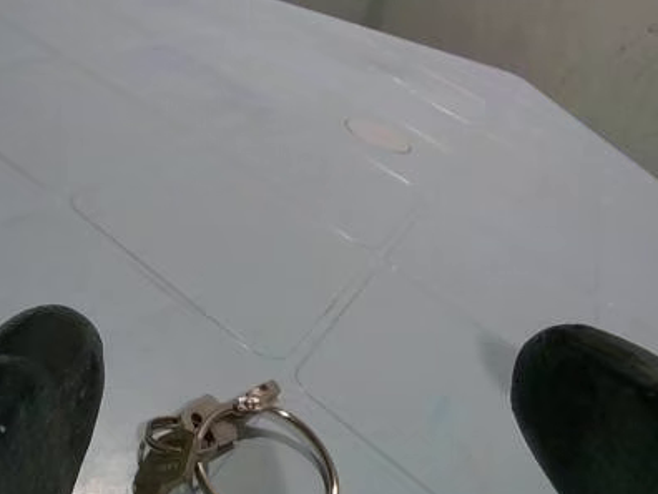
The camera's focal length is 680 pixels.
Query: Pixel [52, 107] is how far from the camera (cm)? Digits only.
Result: 32.0
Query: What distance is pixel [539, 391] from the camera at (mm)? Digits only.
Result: 97
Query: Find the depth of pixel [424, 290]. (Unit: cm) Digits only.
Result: 29.5
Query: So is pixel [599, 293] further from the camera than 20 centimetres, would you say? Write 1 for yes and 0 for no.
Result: 1
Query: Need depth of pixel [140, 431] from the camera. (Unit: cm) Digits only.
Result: 16.4
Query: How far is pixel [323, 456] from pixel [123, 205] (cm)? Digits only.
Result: 13.6
